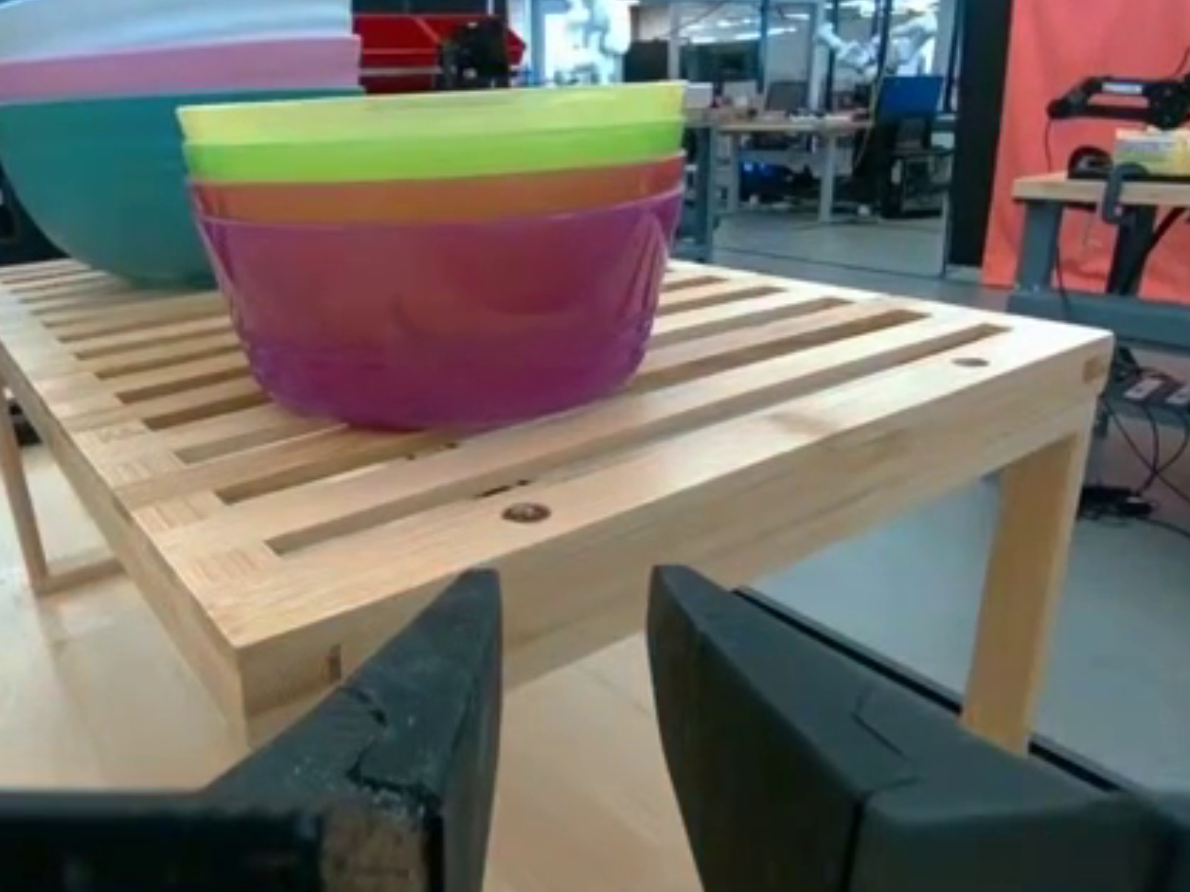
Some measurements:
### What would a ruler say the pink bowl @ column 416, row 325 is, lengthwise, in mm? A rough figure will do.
~95 mm

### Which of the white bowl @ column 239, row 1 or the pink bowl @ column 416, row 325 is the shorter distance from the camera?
the pink bowl

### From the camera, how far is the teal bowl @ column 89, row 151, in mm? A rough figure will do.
~314 mm

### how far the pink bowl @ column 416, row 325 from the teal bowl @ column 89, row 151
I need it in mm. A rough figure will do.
~191 mm

